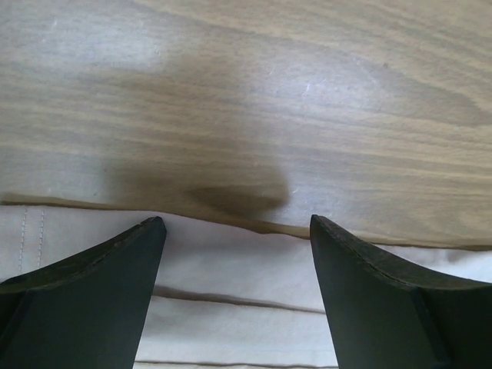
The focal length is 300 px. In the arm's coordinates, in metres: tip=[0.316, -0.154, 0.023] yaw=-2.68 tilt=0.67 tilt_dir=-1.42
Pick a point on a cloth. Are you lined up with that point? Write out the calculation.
Cloth: at (236, 301)
Going straight down, the gripper lands at: (232, 215)
Offset right in the image ≈ 0.001 m
Offset up in the image ≈ -0.053 m
Image right, in the arm's axes = (cos(yaw), sin(yaw)) = (cos(-2.68), sin(-2.68)) = (-0.895, -0.445)
Image up, in the arm's axes = (-sin(yaw), cos(yaw)) = (0.445, -0.895)
Move = offset right × image right + offset up × image up = 0.001 × (-0.895, -0.445) + (-0.053) × (0.445, -0.895) = (-0.024, 0.047) m
Goal = tip + move = (0.316, -0.154) + (-0.024, 0.047) = (0.292, -0.107) m
Distance to move = √((-0.024)² + 0.047²) = 0.053 m
Lined up (within 0.02 m)? 0.053 ≥ 0.02, so no
